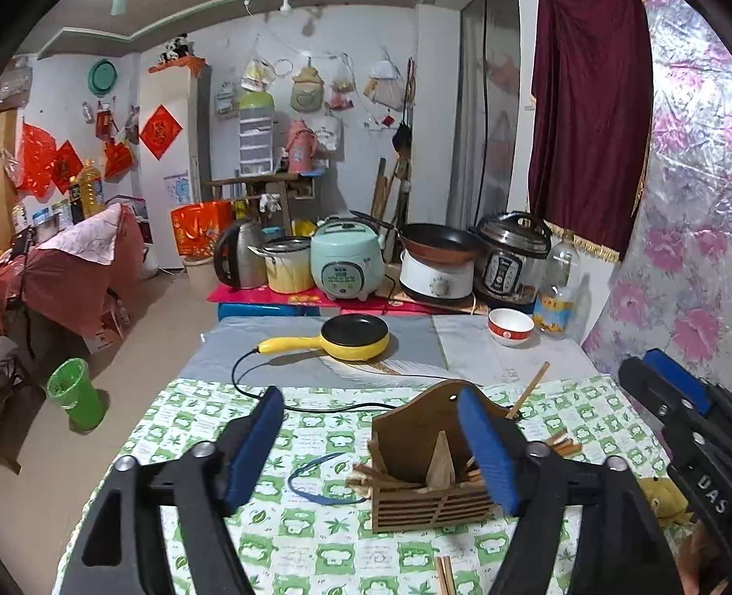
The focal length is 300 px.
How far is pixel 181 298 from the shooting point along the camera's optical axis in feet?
5.814

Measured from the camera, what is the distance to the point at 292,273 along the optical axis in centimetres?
86.7

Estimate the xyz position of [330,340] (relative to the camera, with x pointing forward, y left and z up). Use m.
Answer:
(0.610, 0.074, -0.090)

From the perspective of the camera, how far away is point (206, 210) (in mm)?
1578

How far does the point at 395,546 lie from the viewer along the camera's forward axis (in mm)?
249

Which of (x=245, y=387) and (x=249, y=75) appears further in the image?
(x=249, y=75)

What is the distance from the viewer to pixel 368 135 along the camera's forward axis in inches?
78.95

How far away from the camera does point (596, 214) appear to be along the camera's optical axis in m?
0.596

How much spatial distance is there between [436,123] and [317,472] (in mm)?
2144

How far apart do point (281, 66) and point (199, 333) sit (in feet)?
6.532

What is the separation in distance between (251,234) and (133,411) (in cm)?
94.4

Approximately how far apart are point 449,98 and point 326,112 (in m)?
0.903

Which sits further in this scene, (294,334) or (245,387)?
(294,334)

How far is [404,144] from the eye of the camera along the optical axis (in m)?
1.970

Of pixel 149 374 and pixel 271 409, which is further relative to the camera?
pixel 149 374

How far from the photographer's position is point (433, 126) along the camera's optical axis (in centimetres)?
181.3

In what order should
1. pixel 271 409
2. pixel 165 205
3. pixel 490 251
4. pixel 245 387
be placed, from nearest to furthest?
pixel 271 409 → pixel 245 387 → pixel 490 251 → pixel 165 205

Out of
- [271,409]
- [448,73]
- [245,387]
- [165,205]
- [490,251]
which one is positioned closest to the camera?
[271,409]

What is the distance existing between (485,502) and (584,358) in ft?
1.812

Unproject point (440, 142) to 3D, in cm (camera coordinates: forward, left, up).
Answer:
(186.7, -52.2, 111.9)

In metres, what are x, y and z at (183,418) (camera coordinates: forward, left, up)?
(0.415, 0.321, -0.206)

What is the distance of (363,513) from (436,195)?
6.939ft

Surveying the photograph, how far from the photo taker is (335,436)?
16.24 inches
